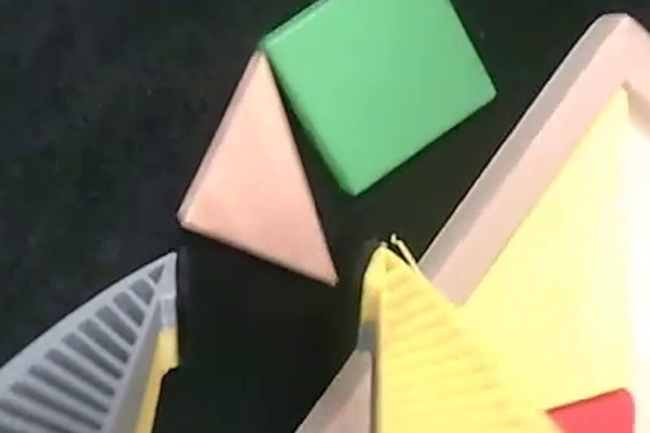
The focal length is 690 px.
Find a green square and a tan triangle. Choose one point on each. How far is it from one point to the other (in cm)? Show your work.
Green square: pixel (380, 71), depth ≈ 13.6 cm
Tan triangle: pixel (250, 198), depth ≈ 14.2 cm
Offset in the image plane ≈ 3.6 cm
Depth offset = 14.2 - 13.6 = 0.6 cm
Total distance = √(offset in the image plane² + depth offset²) = √(3.6² + 0.6²) = 3.6 cm
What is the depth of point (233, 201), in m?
0.14
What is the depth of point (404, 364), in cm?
9.7
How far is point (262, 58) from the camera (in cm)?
13.7
